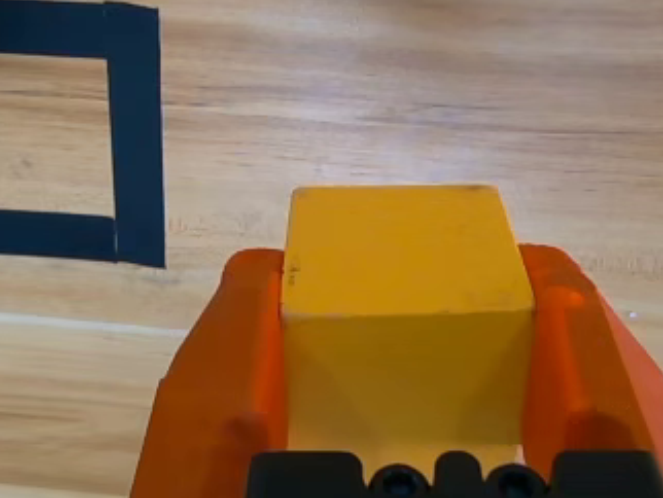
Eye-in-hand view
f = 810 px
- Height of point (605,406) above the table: 7.9 inches
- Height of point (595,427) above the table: 8.0 inches
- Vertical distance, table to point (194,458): 8.3 inches
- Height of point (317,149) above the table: 0.0 inches
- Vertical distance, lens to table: 11.4 inches
